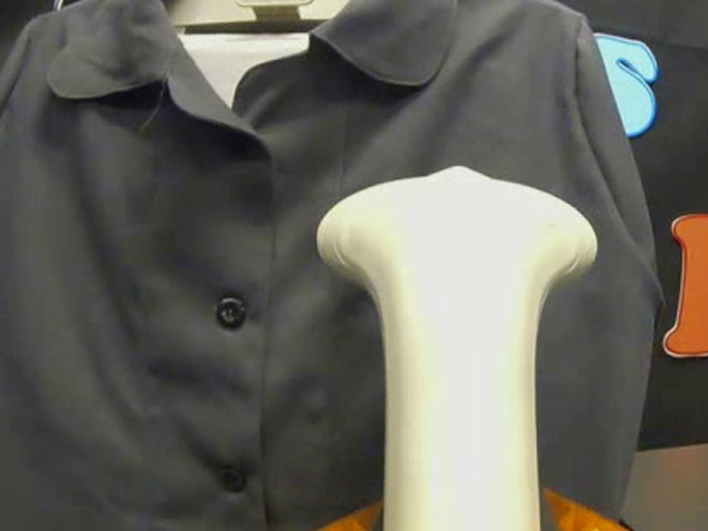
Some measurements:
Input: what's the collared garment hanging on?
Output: a hanger
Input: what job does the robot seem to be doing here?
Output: It seems to be steaming a dark grey shirt.
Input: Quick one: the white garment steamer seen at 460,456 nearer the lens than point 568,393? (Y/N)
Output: Y
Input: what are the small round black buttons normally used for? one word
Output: fastening
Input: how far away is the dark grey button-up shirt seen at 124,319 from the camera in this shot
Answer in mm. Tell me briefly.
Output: It's roughly 292 mm from the lens.
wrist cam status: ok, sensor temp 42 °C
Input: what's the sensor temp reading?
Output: 42 °C
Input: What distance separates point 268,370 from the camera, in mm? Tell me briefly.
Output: Point 268,370 sits about 280 mm away.
